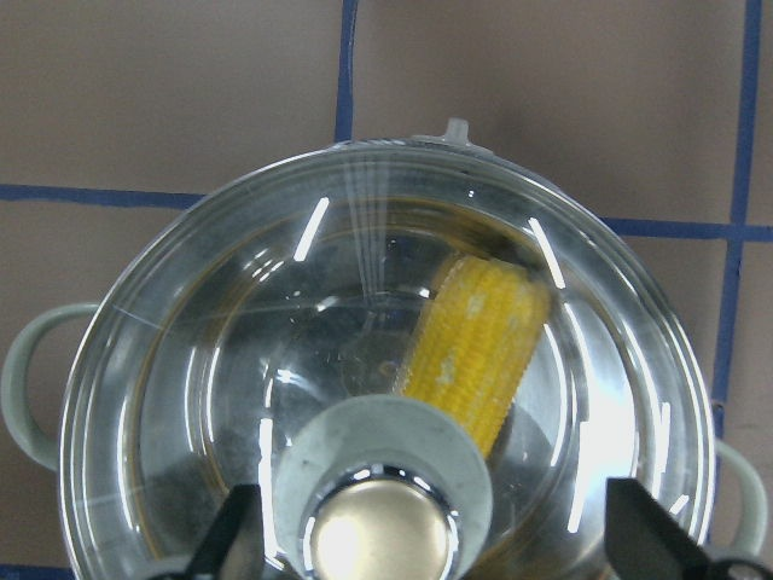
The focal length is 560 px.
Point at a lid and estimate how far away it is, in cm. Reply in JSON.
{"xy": [232, 351], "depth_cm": 27.0}
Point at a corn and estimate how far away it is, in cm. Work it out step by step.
Location: (478, 331)
Endpoints: (418, 325), (523, 370)
Size in the image = √((523 - 418)² + (370 - 325)²) = 114 px
Actual size ≈ 5.2 cm
Depth = focal length × actual size / size in the image = 560 × 5.2 / 114 = 25.5 cm
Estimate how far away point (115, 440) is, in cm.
21.6
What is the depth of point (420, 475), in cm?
15.5
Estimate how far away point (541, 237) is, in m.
0.212
